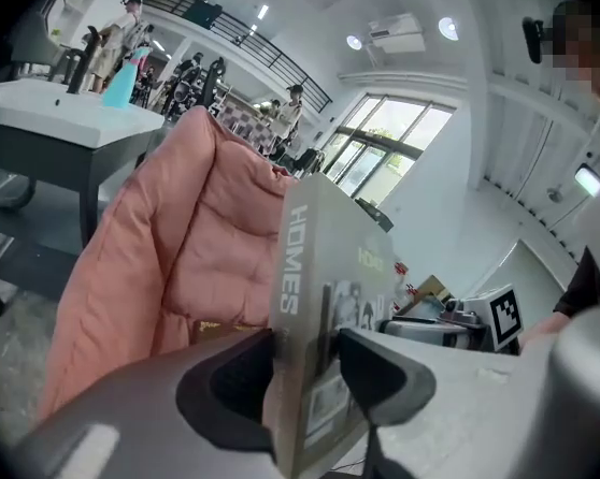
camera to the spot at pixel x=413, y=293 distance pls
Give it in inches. 76.1 inches
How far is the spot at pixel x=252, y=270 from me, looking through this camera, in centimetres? 50.2 centimetres
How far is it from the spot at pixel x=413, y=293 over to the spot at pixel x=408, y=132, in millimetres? 3996 millimetres
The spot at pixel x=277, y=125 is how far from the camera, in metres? 2.183 metres
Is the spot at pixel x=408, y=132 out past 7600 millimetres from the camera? No
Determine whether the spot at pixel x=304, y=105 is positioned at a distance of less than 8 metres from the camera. Yes
